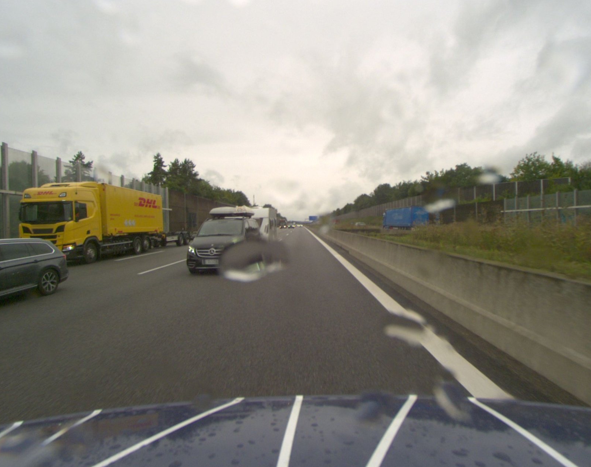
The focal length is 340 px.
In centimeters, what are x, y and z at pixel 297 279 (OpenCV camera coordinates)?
(8, 136, 993)

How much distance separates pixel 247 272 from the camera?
11.2m

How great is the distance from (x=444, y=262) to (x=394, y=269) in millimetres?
2644

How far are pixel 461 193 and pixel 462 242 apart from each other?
7389 cm

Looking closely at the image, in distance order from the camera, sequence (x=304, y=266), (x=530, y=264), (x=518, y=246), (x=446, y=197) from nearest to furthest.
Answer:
(x=530, y=264) < (x=518, y=246) < (x=304, y=266) < (x=446, y=197)

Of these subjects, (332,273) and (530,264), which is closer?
(530,264)

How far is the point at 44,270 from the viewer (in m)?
8.27

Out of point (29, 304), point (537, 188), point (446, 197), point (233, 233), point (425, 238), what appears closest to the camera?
point (29, 304)

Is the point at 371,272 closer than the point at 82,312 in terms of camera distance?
No

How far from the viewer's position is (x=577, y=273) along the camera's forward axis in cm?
499

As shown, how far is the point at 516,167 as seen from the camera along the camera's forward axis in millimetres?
67542

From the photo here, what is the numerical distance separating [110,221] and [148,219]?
14.9 ft

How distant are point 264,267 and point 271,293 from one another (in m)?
4.75

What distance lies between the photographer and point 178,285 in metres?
9.73

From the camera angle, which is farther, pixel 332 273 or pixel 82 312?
pixel 332 273

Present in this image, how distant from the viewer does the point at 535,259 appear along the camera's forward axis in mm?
6122

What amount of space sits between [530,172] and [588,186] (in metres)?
32.5

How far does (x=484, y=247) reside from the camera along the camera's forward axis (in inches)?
296

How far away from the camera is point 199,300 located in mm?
7601

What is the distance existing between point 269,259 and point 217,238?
14.9 ft

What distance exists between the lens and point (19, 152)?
19.1m

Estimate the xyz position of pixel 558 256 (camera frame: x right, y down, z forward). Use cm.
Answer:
(433, 38, 547)

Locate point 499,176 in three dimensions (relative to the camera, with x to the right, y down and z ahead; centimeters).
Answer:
(4188, -1179, 6806)
